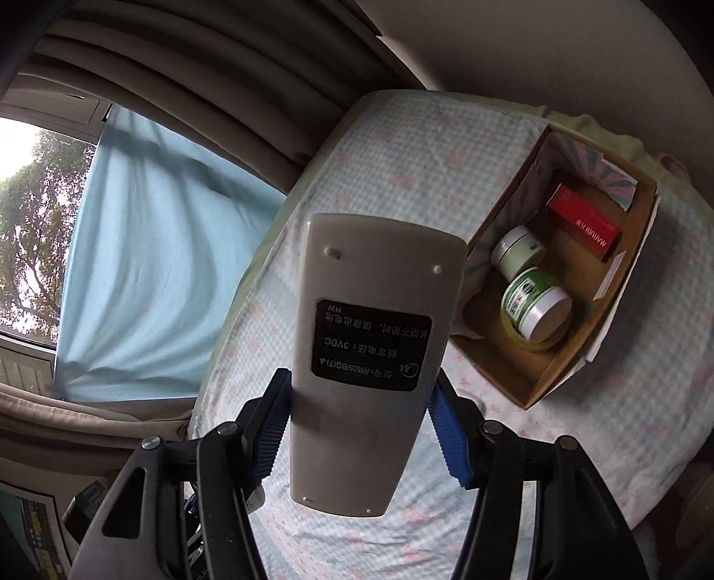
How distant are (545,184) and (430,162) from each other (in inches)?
8.72

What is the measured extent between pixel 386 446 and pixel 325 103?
2.779 feet

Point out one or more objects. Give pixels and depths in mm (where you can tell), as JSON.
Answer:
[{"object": "light blue curtain", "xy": [147, 277], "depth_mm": 758}, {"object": "grey-white remote control", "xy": [370, 357], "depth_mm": 93}, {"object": "cardboard box", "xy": [579, 316], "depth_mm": 257}, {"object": "red carton", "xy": [585, 222], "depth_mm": 241}, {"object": "window", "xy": [26, 222]}]

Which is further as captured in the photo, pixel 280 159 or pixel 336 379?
pixel 280 159

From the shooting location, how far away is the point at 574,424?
24.4 centimetres

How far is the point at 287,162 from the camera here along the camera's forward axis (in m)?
0.702

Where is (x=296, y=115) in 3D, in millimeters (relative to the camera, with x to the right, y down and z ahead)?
(-172, -530, 619)

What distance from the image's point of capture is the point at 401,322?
3.49 inches

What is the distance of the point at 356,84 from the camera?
0.642m

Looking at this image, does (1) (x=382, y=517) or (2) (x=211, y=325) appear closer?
(1) (x=382, y=517)

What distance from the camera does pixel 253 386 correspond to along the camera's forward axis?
65.6 cm

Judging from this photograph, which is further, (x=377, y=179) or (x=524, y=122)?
(x=377, y=179)

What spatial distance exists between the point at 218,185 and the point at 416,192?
26.79 inches

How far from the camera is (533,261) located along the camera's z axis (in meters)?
0.278

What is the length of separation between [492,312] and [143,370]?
128.5 cm

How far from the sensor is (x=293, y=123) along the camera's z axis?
0.624 m

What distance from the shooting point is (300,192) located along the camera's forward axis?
660 mm

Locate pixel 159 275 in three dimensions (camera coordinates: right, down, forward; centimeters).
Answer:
(-70.8, -10.4, 78.9)
